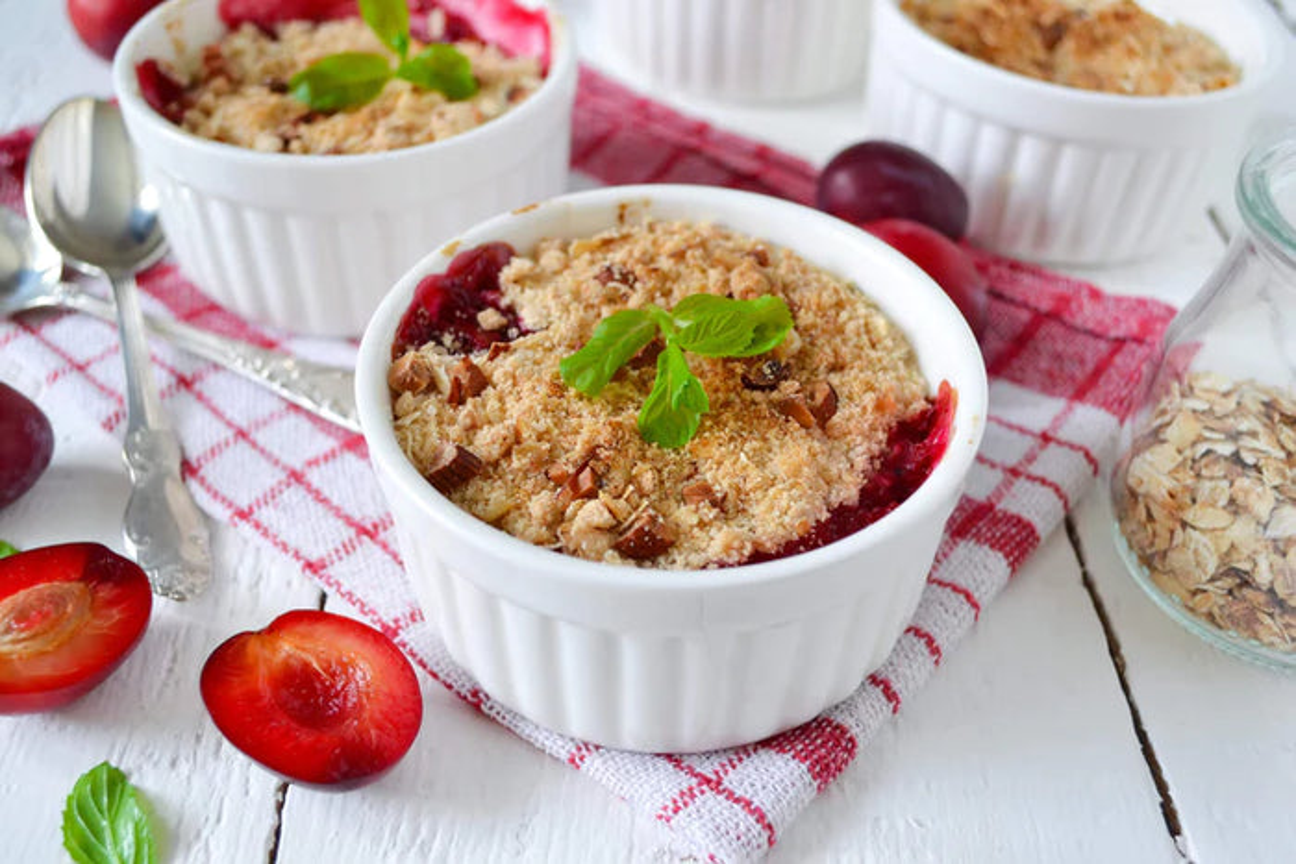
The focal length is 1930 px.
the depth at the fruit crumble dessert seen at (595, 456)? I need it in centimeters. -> approx. 29.8 centimeters
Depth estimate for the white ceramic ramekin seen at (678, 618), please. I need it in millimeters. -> approx. 277 millimeters
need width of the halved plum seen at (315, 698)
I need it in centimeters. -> approx. 3.5 centimeters
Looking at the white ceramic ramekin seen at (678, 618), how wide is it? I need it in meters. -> approx. 0.091 meters
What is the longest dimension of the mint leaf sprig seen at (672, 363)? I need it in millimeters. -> approx. 36 millimeters
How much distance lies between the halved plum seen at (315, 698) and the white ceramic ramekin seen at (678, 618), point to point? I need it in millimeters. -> approx. 63 millimeters
